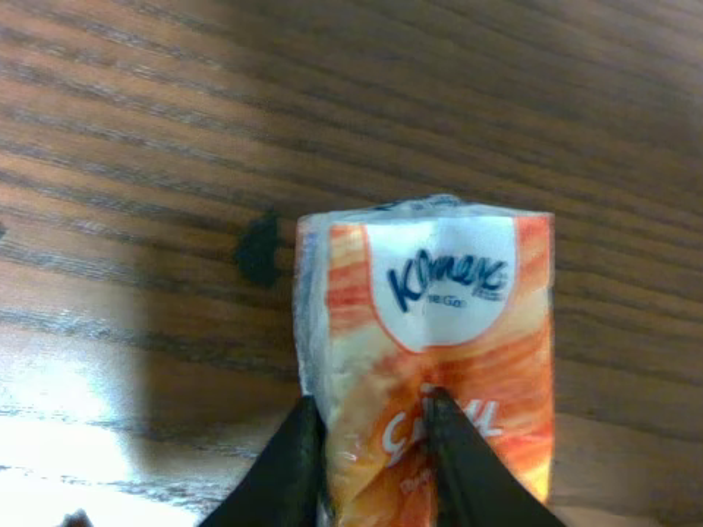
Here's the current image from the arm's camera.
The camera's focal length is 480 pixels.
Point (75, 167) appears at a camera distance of four inches.
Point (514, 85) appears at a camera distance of five inches.
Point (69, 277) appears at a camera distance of four inches.
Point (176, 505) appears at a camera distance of four inches.
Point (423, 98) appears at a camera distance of four inches.
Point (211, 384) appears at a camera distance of four inches.
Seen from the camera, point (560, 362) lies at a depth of five inches.
